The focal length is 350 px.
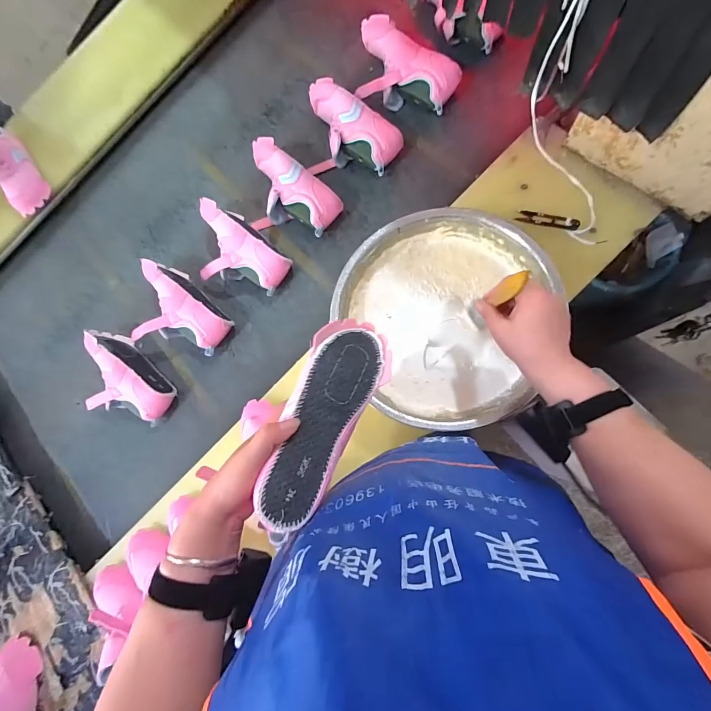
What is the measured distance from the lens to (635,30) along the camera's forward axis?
0.454 m

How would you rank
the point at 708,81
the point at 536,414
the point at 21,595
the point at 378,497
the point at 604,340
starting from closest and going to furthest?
1. the point at 378,497
2. the point at 536,414
3. the point at 708,81
4. the point at 21,595
5. the point at 604,340

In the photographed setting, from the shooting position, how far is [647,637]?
160mm

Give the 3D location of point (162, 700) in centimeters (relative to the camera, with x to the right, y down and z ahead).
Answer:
(-15.1, 27.1, 26.5)

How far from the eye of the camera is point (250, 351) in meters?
0.737

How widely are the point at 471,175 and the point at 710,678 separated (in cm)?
74.8

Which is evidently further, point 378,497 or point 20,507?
point 20,507

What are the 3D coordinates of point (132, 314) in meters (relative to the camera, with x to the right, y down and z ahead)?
(-0.518, -0.093, 0.817)

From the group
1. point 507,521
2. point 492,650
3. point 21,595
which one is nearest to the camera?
point 492,650

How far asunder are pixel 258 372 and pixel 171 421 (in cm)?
22.3

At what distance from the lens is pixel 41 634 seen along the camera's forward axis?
63.8 cm

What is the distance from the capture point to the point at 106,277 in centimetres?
83.6

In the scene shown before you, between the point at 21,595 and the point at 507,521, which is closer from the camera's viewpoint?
the point at 507,521

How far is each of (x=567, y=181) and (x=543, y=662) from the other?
70.9cm

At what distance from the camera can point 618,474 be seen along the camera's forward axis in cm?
32.1

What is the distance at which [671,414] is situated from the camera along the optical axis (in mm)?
1160

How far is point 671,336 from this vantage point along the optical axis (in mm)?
729

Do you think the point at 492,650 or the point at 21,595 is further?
the point at 21,595

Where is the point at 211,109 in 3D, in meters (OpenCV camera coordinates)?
(-0.351, -0.597, 0.876)

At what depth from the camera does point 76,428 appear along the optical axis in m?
0.798

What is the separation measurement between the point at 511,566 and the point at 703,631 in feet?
0.444

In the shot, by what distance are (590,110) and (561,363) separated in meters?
0.447

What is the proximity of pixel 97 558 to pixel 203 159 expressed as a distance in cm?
89.6
